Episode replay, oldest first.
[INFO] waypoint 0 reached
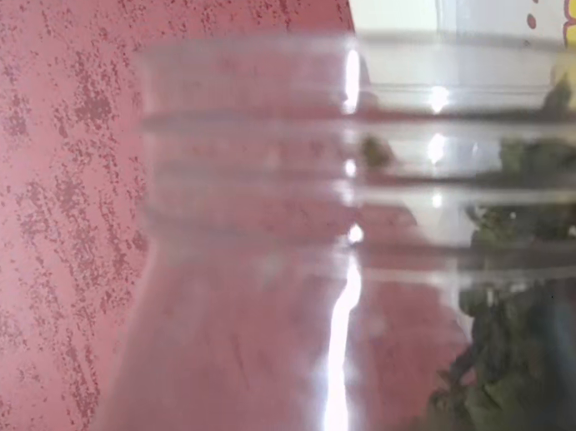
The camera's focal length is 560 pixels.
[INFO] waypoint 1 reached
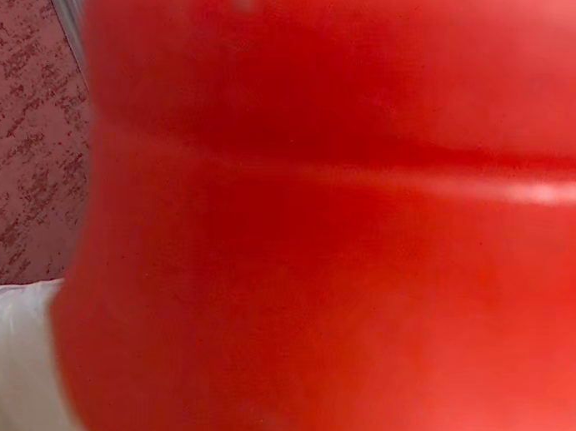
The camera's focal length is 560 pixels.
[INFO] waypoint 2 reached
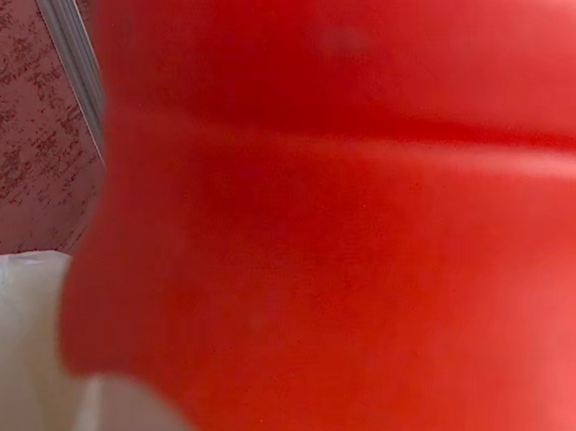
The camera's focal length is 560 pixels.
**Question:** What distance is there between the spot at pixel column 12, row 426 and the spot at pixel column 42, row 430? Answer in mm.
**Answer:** 13

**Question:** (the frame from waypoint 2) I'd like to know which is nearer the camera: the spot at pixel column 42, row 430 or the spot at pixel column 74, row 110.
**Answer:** spot at pixel column 42, row 430

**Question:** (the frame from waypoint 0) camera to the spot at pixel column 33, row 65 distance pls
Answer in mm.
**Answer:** 445

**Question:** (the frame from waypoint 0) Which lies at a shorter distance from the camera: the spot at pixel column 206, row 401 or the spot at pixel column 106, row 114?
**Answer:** spot at pixel column 206, row 401

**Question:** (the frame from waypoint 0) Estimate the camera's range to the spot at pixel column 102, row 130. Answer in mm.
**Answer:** 456

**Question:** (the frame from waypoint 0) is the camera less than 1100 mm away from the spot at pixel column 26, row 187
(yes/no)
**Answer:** yes

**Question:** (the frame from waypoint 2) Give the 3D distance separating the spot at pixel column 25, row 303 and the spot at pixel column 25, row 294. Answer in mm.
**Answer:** 4

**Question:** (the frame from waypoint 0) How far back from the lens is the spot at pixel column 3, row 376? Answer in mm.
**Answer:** 458

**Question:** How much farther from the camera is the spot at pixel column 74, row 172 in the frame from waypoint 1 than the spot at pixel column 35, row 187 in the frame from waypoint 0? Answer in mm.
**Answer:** 383

